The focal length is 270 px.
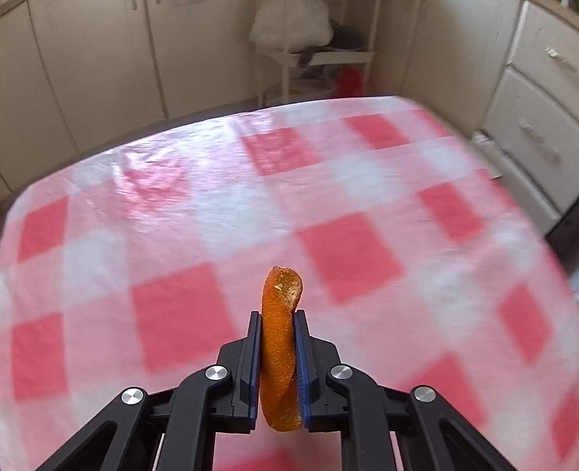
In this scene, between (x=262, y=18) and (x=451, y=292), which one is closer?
(x=451, y=292)

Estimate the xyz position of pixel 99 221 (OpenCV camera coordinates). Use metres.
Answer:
(-0.135, -0.012, 0.162)

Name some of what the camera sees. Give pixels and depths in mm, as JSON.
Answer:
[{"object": "white shelf trolley", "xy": [335, 58], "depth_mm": 708}, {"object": "red-and-white checked tablecloth", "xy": [169, 228], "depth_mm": 162}, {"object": "orange peel", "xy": [279, 349], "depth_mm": 95}]

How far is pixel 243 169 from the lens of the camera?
19.9 centimetres

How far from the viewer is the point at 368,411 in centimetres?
5.8

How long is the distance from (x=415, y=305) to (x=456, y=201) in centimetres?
11.4

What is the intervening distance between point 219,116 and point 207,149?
0.84m

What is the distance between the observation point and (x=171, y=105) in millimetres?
838

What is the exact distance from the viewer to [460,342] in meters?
0.13

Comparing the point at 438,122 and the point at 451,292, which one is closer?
the point at 451,292

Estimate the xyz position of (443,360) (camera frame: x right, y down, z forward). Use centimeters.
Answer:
(8.7, 6.8, 12.3)

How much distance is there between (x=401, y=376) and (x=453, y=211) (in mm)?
139

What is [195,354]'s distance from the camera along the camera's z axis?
0.12 meters

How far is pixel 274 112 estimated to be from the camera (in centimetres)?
25.2

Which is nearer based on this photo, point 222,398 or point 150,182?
point 222,398

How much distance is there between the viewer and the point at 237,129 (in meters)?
0.23

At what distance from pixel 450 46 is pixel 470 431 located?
0.88 metres

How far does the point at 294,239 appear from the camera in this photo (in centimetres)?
16.5
